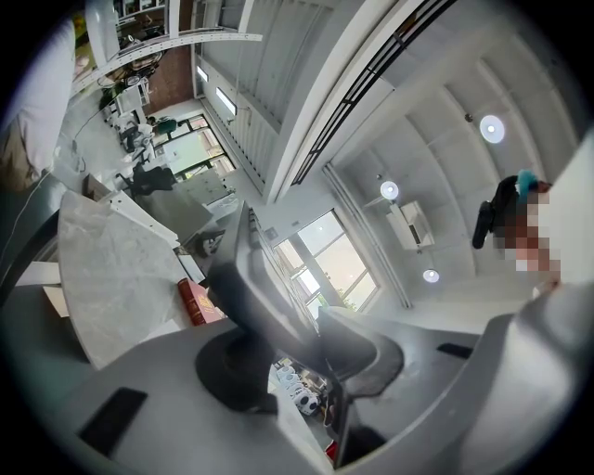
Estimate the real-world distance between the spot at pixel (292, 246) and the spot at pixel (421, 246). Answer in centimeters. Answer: 223.9
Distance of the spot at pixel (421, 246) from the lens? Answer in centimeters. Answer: 177.5
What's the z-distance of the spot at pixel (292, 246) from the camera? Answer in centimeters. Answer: 271.7
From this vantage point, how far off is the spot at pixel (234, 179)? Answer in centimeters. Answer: 245.0
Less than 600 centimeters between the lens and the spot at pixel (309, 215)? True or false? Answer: True.
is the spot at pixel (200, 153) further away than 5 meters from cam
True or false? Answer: False.
